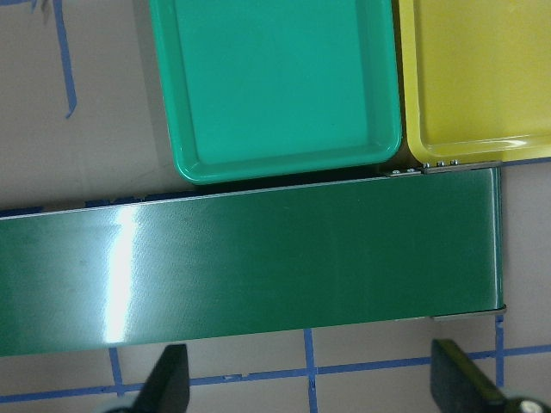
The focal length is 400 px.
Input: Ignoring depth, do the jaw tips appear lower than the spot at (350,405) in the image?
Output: No.
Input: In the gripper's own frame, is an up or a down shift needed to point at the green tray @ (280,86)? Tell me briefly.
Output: It's up.
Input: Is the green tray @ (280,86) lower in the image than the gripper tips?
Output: No.
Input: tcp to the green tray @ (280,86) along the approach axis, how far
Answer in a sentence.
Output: Only counting the approach direction, the green tray @ (280,86) is forward of the fingertip plane by 12.3 in.
